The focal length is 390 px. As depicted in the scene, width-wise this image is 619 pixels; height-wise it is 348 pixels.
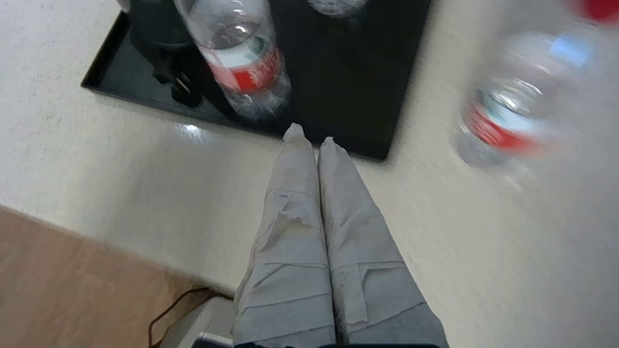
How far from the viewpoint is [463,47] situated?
38.9 centimetres

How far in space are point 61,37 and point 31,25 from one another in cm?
4.8

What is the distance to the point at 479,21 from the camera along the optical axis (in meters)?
0.398

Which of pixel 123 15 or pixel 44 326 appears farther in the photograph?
pixel 44 326

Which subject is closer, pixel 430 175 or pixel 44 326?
pixel 430 175

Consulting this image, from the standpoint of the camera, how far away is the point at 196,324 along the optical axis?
951 mm

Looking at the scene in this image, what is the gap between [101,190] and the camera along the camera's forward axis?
363mm

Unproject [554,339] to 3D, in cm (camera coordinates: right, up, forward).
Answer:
(18.4, -12.5, 30.0)

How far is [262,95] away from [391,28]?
15.7 centimetres

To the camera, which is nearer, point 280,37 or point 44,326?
point 280,37

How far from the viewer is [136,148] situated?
0.376m

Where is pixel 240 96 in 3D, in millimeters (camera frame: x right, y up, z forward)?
(-61, 68, 343)

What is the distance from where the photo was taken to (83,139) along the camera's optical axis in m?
0.383

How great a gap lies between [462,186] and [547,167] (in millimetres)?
74

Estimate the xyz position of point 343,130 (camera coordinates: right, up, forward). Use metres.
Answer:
(0.032, 0.041, 0.371)

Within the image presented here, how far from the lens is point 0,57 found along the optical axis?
1.398 feet

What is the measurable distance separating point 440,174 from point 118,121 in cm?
32.0

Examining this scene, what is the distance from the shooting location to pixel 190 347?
0.911 m

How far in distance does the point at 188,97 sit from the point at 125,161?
0.090 meters

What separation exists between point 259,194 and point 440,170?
16.3 cm

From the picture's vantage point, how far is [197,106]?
1.287ft
